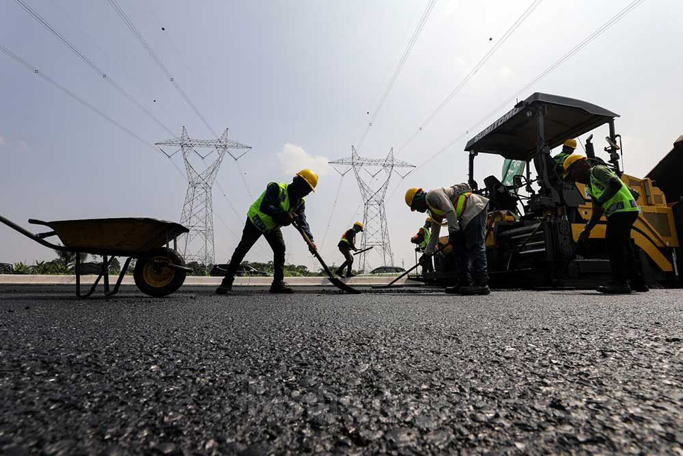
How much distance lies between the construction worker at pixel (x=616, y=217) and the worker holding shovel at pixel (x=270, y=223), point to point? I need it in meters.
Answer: ~3.38 m
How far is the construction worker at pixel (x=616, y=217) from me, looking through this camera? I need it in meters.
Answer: ~3.87 m
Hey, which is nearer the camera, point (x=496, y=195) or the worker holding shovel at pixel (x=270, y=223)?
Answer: the worker holding shovel at pixel (x=270, y=223)
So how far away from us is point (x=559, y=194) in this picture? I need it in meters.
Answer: ~4.62 m
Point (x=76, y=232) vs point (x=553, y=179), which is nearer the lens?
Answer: point (x=76, y=232)
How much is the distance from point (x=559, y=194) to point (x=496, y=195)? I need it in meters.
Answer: ~0.84 m
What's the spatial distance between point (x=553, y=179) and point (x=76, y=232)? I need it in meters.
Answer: ~4.79 m
